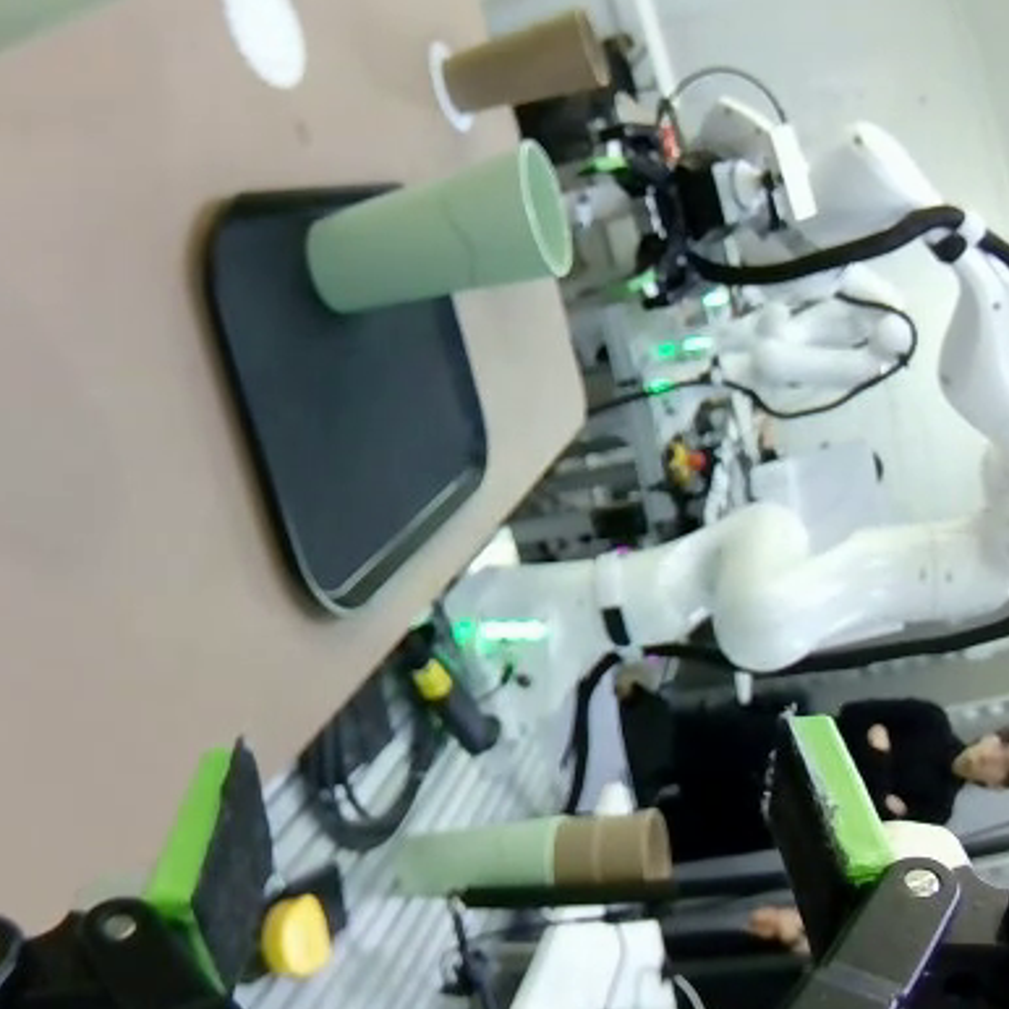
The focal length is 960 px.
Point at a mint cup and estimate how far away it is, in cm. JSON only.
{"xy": [477, 226], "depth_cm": 56.4}
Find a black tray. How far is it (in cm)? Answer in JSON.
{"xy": [359, 406], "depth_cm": 65.2}
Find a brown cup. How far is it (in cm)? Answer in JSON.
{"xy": [545, 61], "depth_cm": 88.5}
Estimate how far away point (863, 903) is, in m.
0.086
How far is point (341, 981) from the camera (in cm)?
72.6
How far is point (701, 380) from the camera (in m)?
2.438
